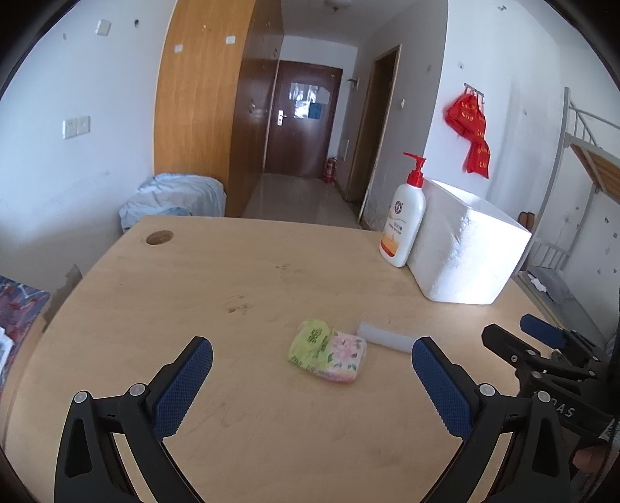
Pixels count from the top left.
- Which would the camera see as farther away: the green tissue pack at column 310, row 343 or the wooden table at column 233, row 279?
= wooden table
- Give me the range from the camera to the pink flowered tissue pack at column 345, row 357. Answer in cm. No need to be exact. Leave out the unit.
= 23
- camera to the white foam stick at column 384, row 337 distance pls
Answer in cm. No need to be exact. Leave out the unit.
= 26
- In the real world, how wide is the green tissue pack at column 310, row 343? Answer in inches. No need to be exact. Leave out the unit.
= 3
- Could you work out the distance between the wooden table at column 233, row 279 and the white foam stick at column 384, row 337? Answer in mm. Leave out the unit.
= 212
